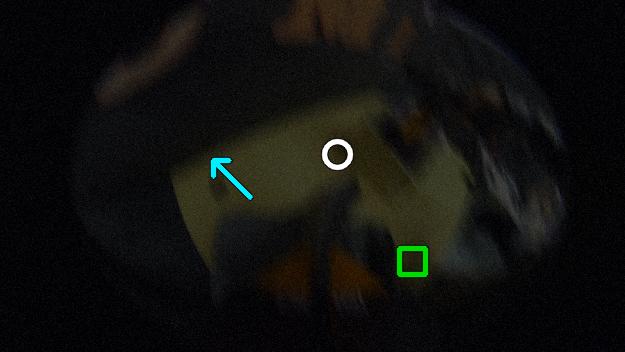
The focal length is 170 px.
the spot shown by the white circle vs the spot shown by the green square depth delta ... 20 centimetres
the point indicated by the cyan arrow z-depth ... 47 centimetres
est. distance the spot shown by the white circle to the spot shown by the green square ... 45 centimetres
